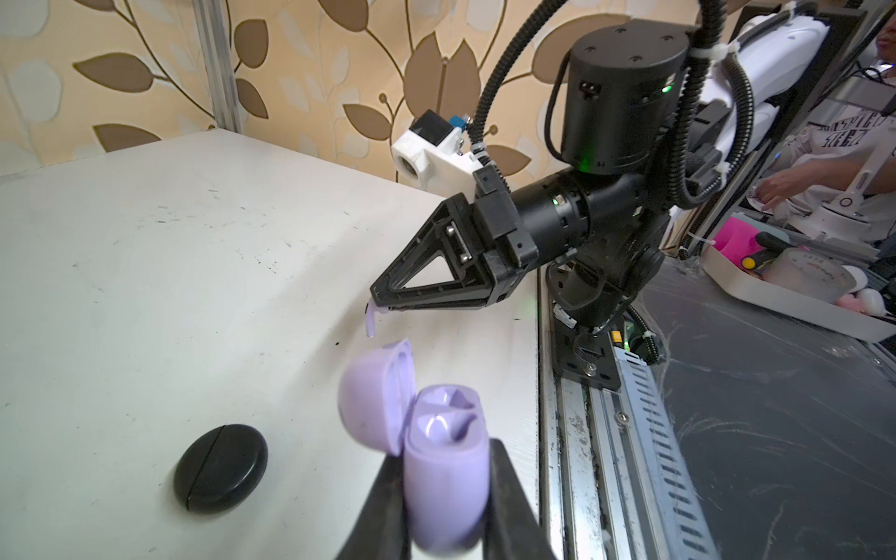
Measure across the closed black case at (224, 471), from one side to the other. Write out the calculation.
Real span ≈ 4.9 cm
Opposite edges: (197, 439), (245, 497)
Span in pixels = sqrt((245 - 197)^2 + (497 - 439)^2) = 75 px
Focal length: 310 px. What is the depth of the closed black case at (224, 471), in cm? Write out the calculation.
Distance from the camera = focal length * real span / span in pixels = 310 * 4.9 / 75 = 20.3 cm
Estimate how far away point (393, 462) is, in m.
0.081
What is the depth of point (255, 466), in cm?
19.9
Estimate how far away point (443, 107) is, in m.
0.615
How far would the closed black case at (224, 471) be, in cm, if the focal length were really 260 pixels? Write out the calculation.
Distance from the camera = focal length * real span / span in pixels = 260 * 4.9 / 75 = 17.0 cm
